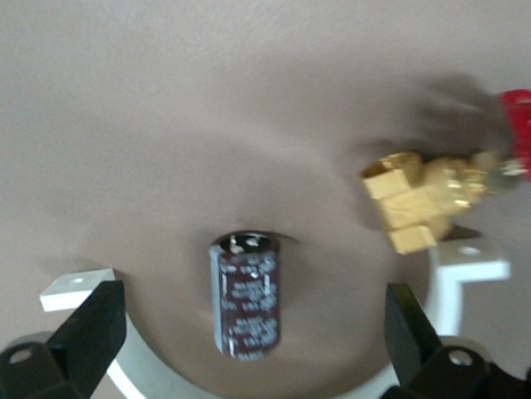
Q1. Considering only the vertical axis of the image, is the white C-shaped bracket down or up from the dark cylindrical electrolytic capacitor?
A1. down

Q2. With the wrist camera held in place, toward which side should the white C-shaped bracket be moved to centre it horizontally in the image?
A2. right

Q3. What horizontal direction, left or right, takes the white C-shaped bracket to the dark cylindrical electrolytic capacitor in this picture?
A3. right

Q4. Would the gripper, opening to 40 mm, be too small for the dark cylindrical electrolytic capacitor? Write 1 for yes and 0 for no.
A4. 0

